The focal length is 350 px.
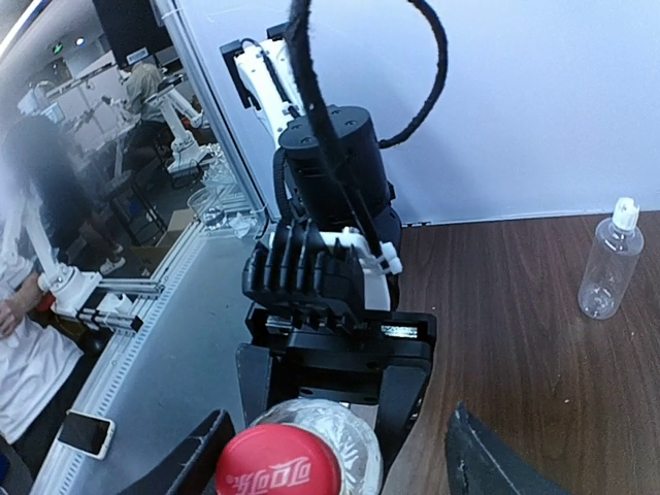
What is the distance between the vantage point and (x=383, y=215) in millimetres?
239

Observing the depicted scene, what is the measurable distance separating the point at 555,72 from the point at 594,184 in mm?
254

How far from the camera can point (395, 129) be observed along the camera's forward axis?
0.608 meters

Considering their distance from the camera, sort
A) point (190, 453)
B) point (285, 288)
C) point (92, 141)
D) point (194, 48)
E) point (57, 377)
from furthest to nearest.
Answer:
point (92, 141), point (57, 377), point (194, 48), point (285, 288), point (190, 453)

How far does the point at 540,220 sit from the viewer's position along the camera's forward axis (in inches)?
23.10

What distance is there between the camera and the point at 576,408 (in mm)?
329

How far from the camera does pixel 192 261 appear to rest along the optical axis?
80.5cm

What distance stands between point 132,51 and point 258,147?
378mm

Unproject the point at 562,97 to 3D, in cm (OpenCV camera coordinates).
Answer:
(39.6, -25.8, 48.3)

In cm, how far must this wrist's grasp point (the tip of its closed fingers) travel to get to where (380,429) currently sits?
5.7

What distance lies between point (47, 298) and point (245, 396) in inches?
40.08

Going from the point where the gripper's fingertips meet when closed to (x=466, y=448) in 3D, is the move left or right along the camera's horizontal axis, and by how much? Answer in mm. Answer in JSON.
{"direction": "right", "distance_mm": 32}

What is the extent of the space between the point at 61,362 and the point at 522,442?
3.410ft

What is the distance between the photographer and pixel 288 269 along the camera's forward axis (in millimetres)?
103

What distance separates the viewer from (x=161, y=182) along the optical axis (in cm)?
328.5

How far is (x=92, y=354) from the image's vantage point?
784mm

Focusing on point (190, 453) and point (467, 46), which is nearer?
point (190, 453)

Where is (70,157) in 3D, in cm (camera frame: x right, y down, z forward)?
(-223.8, -74.7, 231.2)

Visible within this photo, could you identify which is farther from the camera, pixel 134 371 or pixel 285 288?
pixel 134 371

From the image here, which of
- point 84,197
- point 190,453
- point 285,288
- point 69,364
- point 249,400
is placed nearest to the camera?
point 190,453

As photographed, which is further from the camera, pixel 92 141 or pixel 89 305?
pixel 92 141

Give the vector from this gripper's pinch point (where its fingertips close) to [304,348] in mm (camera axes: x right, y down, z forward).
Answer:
(-16, -5, 72)

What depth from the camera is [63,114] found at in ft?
7.981

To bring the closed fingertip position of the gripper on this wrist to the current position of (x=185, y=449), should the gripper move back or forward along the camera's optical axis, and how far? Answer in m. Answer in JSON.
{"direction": "back", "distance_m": 0.023}

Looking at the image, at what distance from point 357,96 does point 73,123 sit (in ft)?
10.742

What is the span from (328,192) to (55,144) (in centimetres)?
291.7

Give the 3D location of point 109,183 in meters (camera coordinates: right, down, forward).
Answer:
(-1.732, -0.481, 2.283)
